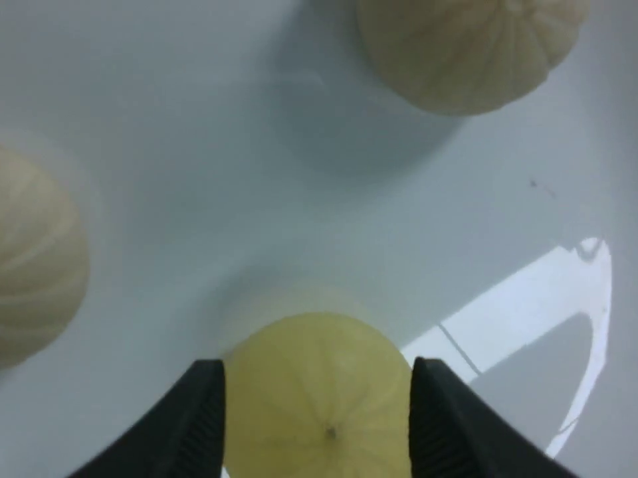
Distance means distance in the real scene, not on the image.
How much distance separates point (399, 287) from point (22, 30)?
0.388 ft

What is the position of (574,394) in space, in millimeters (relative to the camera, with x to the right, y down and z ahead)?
(84, 51, 201)

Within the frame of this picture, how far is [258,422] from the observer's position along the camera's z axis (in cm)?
14.1

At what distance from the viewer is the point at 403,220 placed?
0.173m

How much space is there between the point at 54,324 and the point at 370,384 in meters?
0.073

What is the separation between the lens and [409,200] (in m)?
0.172

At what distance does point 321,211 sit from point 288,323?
0.105 ft

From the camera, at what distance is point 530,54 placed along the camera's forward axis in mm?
127

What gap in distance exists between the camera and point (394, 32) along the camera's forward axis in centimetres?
13.5

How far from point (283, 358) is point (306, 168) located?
5.1cm

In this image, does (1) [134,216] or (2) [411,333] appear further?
(2) [411,333]

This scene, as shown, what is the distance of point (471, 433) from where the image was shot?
0.087 m

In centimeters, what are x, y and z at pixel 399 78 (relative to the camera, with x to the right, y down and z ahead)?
(1.9, -3.7, 14.1)

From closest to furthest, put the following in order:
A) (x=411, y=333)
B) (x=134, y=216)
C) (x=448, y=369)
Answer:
1. (x=448, y=369)
2. (x=134, y=216)
3. (x=411, y=333)

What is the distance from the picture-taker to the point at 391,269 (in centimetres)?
17.6

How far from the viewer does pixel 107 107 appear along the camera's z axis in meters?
0.146

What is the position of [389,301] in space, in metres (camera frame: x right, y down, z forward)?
(0.021, 0.018, 0.178)

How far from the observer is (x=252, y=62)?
15.1 cm

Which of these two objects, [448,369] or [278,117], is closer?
[448,369]

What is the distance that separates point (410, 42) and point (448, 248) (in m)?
0.068

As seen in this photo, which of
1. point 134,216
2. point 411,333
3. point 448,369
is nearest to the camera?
point 448,369

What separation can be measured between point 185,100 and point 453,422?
3.98 inches

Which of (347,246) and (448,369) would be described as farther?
(347,246)
